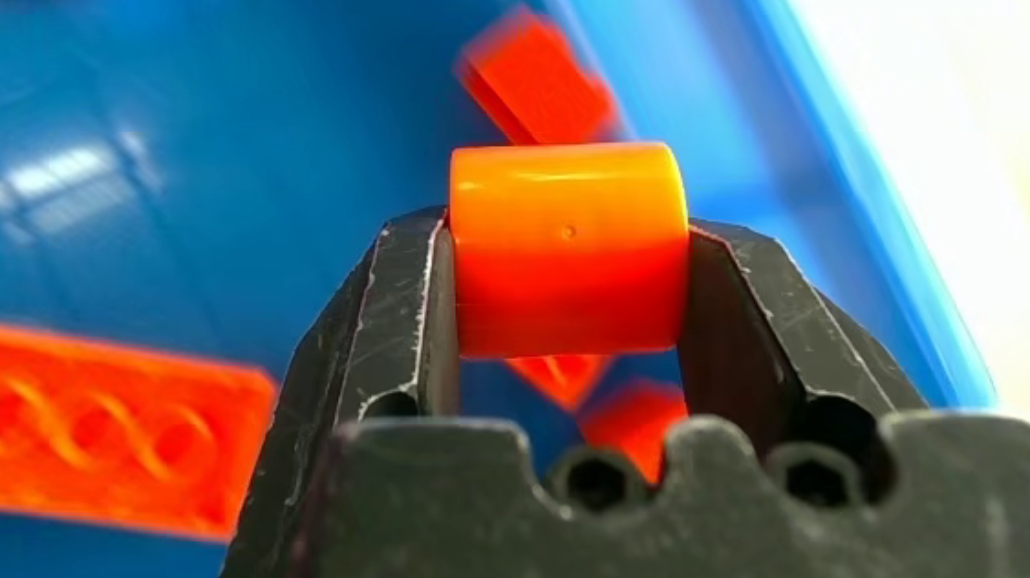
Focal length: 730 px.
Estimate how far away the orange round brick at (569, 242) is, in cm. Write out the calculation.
True size ≈ 2.9 cm
Edges: (567, 144), (573, 353)
Size in pixels = √((573 − 567)² + (353 − 144)²) = 209 px
Distance from the camera = focal length × true size / size in pixels = 730 × 2.9 / 209 = 10.1 cm
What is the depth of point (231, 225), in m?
0.150
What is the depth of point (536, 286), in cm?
9.5
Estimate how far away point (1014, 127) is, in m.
0.196
